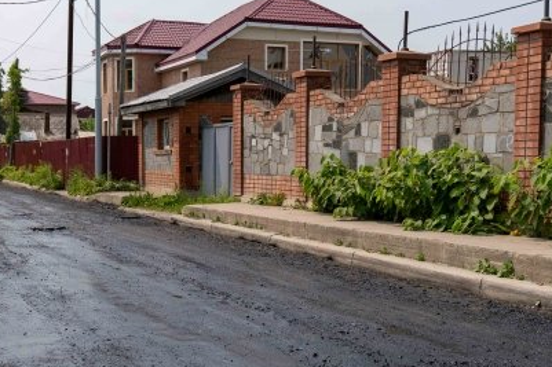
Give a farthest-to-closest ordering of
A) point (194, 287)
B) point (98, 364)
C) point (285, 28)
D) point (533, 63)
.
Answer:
1. point (285, 28)
2. point (533, 63)
3. point (194, 287)
4. point (98, 364)

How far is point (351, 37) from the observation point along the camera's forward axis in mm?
42404

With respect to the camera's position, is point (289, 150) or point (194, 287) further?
point (289, 150)

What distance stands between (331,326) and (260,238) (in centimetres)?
810

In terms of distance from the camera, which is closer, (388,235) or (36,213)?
(388,235)

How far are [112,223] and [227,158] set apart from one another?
5587mm

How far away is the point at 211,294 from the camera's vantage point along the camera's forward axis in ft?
31.6

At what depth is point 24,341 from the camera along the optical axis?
7.22m

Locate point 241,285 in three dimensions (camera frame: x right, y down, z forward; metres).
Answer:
(-0.39, 1.16, 10.35)

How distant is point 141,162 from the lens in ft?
106

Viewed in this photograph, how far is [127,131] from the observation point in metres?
50.6

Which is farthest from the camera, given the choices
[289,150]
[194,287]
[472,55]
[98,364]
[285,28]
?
[285,28]

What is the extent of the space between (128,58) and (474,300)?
42.2m

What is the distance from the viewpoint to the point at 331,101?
18.5 meters

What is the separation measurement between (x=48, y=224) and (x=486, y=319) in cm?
1249

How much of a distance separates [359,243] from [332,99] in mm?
5496

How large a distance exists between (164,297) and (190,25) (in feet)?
147

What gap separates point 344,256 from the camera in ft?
43.2

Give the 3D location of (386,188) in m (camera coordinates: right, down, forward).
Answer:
(1.75, 0.09, 14.69)

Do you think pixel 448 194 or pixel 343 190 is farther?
pixel 343 190

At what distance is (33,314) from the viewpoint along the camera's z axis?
844cm

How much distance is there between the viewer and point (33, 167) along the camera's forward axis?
4740 centimetres

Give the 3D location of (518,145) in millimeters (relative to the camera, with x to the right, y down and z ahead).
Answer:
(3332, -523, 12861)
